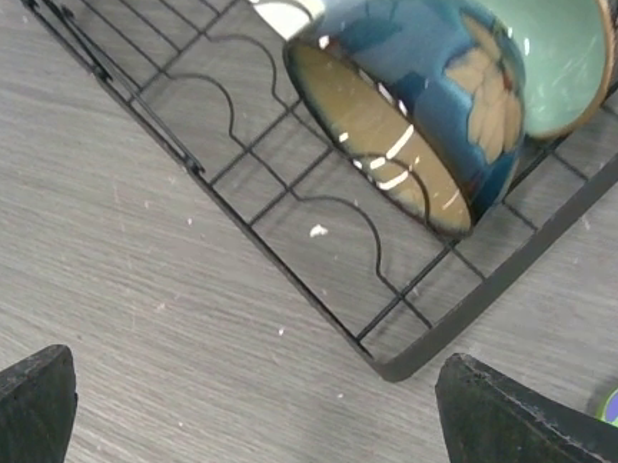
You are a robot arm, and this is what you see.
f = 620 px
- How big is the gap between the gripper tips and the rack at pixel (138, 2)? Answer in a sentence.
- Measured at the fingertips, my distance to the rack at pixel (138, 2) is 390 mm.
